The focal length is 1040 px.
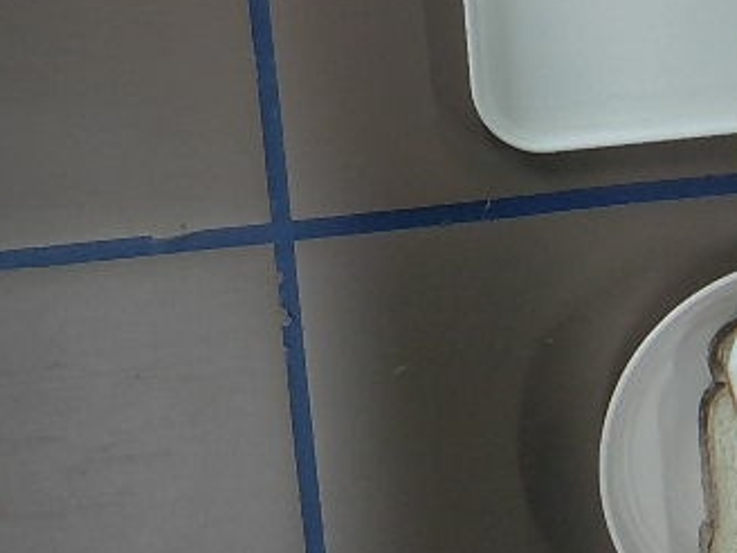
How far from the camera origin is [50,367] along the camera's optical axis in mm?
519

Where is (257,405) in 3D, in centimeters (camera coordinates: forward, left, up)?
(52.5, 5.6, -6.5)

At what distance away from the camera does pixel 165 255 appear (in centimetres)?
51.4

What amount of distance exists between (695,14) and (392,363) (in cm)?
22.5

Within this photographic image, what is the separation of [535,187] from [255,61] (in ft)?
0.496

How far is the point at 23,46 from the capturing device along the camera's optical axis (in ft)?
1.633

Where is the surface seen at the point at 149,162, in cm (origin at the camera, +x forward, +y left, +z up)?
(50.7, 10.8, 5.6)

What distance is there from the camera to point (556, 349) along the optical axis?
527 millimetres

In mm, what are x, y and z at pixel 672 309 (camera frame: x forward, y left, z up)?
(527, -151, -16)

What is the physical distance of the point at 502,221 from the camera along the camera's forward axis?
0.518m

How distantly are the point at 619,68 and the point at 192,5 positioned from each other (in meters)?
0.210

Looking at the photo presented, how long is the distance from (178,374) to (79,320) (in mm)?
57

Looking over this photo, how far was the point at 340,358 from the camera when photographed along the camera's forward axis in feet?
1.717

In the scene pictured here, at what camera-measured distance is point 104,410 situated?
1.713 ft

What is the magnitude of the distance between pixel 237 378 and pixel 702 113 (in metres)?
0.263

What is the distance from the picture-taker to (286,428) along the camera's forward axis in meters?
0.527

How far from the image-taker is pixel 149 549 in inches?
20.96

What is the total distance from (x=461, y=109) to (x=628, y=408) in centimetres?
16.7
